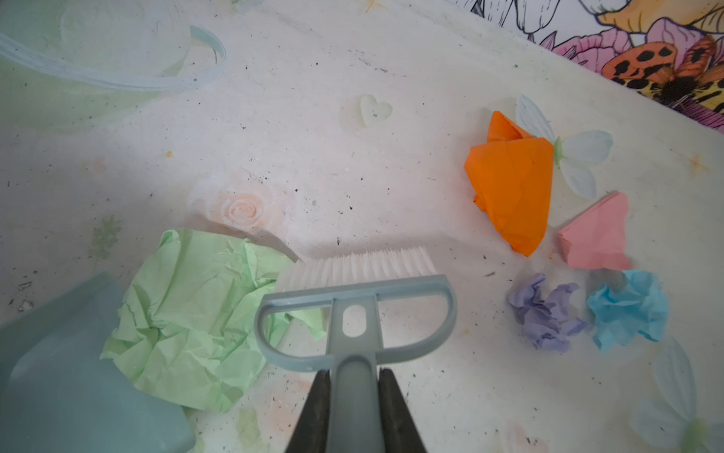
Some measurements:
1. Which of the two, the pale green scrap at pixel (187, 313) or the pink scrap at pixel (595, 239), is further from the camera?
The pink scrap
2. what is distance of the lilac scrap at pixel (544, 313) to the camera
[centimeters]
19.2 centimeters
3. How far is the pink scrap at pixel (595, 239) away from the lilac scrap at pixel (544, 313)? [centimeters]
9.4 centimeters
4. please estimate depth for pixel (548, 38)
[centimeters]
29.4 centimeters
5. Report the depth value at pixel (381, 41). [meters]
0.276 meters
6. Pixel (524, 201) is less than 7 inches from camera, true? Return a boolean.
False
